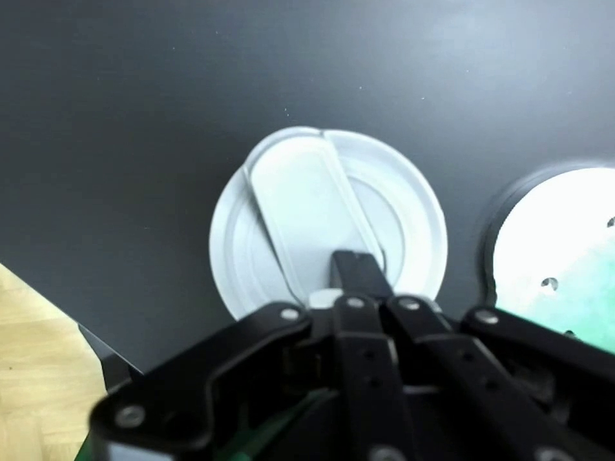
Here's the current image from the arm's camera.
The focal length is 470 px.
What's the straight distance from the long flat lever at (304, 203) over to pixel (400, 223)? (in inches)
roughly 1.6 in
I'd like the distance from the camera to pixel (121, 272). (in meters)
roughly 0.416 m
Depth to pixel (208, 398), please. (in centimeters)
roughly 9.1 cm
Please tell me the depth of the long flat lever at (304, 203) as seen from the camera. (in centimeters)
roughly 18.3 cm
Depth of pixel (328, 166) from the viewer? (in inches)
roughly 7.4 in
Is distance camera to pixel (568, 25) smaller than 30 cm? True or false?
false
